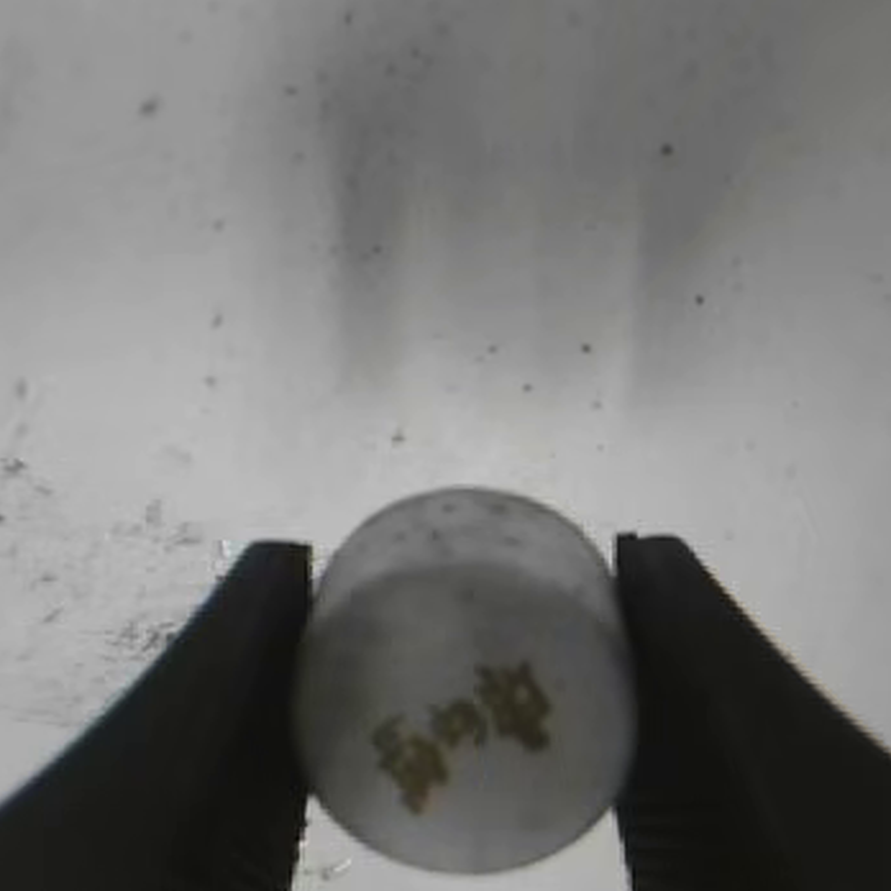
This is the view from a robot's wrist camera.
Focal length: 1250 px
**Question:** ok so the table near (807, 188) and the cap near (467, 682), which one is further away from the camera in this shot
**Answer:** table

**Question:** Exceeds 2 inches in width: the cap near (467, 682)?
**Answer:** nope

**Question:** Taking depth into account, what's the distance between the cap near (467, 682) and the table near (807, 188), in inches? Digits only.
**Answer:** 2.8

